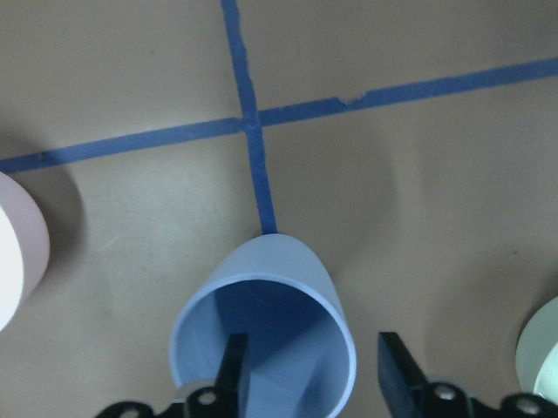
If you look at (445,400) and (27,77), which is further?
(27,77)

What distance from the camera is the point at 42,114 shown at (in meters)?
0.254

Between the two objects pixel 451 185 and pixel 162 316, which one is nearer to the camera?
pixel 451 185

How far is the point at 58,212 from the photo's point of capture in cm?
26.7

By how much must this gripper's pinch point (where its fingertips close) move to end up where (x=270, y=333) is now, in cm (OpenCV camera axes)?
(-1.9, 1.7, 8.4)

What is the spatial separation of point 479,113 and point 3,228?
0.279 meters

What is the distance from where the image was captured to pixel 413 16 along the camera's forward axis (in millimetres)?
228

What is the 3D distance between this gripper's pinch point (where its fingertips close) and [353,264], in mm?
112

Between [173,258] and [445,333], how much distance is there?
0.189 metres

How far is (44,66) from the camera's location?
0.811 ft

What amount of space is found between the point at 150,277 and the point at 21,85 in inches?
5.72

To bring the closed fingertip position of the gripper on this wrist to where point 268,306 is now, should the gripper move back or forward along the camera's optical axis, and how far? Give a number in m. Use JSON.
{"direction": "forward", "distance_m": 0.107}

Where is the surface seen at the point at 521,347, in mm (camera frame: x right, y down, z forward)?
(155, 88, 259)

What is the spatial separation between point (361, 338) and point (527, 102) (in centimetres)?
17.9

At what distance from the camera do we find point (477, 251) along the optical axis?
10.11 inches

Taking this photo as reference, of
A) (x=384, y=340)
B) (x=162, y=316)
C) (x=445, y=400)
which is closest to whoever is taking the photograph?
(x=445, y=400)

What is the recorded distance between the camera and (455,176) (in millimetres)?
247

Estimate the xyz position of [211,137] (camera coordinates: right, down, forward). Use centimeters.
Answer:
(-4.3, -4.6, 25.1)

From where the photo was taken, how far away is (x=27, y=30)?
0.243m

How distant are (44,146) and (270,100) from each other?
0.148 meters

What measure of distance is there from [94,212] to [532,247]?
28.2cm

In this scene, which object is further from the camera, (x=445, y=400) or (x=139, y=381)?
(x=139, y=381)

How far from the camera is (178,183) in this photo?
25.9cm

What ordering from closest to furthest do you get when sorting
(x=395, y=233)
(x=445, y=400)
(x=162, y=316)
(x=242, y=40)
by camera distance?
(x=445, y=400)
(x=242, y=40)
(x=395, y=233)
(x=162, y=316)

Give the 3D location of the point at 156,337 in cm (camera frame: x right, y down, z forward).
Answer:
(-8.8, 9.0, 28.5)

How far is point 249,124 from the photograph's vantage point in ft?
0.813

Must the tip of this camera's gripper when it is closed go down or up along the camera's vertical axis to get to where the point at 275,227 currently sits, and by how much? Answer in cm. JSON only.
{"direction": "up", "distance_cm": 4.6}
